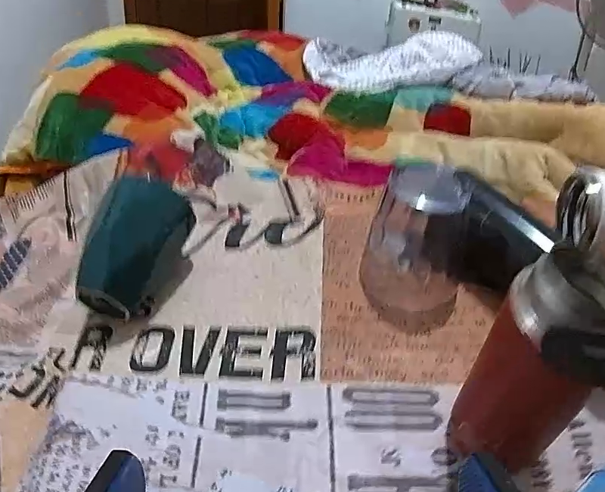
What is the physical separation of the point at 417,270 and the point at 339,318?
6.2 centimetres

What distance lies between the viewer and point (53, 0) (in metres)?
1.78

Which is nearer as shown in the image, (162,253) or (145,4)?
(162,253)

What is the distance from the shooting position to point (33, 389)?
1.109 feet

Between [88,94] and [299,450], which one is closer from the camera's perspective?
[299,450]

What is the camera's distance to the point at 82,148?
25.28 inches

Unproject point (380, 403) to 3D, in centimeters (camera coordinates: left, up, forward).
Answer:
(-4.6, -9.2, 26.1)

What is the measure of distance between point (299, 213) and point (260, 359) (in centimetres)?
30.0

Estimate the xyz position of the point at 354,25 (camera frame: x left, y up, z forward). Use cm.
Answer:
(-23.7, 104.9, 201.2)

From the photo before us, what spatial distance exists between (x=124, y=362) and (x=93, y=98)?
0.55 metres

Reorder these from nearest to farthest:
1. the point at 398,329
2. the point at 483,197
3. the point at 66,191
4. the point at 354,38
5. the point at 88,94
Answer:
the point at 398,329
the point at 483,197
the point at 66,191
the point at 88,94
the point at 354,38

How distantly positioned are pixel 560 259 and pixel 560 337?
0.123 ft

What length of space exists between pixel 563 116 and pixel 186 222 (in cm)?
67.7

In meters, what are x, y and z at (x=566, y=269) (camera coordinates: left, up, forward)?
(-0.103, -0.005, 0.162)

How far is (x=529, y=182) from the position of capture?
648mm

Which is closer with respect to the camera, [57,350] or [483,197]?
[483,197]

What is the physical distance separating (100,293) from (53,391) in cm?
13.1

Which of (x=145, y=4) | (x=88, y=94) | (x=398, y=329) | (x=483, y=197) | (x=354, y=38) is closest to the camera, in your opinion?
(x=398, y=329)

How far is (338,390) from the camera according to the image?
26.8 cm

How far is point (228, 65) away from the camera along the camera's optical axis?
94.6cm

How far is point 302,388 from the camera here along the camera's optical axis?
0.27 metres

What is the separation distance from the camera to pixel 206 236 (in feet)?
1.28

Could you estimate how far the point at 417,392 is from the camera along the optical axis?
267mm
